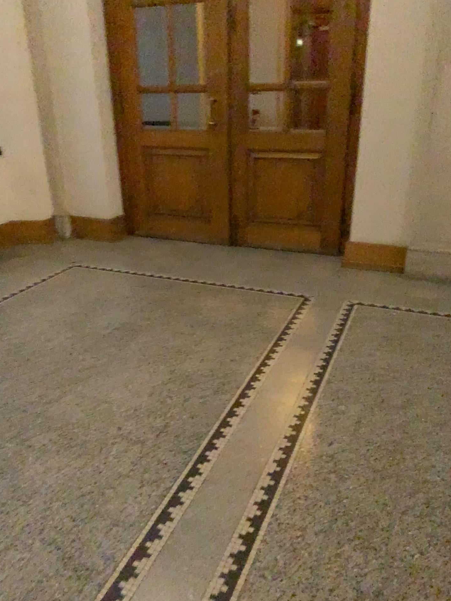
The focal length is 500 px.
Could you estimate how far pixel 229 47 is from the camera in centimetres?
419

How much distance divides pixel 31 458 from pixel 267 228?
312 centimetres

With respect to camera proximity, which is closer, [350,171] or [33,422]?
[33,422]

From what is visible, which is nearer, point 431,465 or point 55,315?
point 431,465

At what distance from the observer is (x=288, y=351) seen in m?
2.92

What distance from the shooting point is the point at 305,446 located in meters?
2.16

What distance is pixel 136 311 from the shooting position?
3.47 m

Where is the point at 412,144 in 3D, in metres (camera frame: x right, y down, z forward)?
(1.38, -1.15, 3.69)

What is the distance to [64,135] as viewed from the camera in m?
4.78

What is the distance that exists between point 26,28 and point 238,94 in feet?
6.67

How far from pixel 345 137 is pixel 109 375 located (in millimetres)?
2764

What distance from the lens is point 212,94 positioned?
439 centimetres

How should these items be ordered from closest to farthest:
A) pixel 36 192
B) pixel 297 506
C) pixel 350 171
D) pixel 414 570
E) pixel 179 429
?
pixel 414 570 < pixel 297 506 < pixel 179 429 < pixel 350 171 < pixel 36 192

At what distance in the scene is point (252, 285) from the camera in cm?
390

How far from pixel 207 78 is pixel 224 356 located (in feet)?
8.90

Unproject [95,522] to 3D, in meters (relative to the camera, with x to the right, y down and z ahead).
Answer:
(-0.46, 0.79, 1.79)

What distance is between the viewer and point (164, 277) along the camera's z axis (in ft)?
13.4

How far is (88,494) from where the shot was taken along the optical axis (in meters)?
1.92

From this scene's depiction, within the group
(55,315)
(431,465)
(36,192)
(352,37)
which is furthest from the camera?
(36,192)

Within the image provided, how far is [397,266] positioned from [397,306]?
0.63 meters

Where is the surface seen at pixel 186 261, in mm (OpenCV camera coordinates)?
(-348, -348, 4450)

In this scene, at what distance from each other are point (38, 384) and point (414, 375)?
197cm

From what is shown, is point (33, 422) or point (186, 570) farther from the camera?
point (33, 422)
